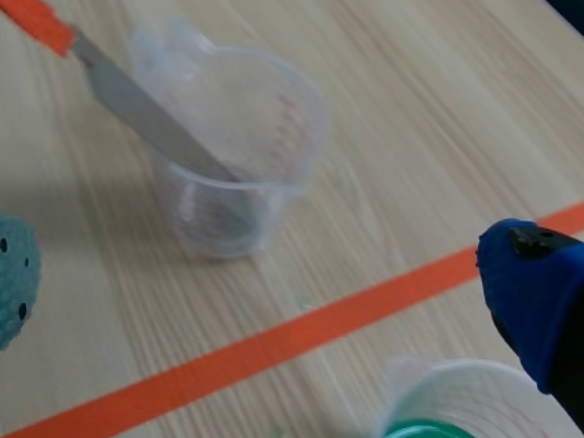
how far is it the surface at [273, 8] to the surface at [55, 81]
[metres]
0.184

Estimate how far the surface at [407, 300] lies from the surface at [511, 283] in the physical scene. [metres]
0.214

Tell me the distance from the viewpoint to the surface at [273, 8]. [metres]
0.445

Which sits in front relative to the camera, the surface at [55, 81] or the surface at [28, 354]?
surface at [28, 354]

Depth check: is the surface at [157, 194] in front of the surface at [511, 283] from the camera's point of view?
no

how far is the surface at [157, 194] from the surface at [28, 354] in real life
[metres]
0.109

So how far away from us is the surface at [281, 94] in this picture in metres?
0.292

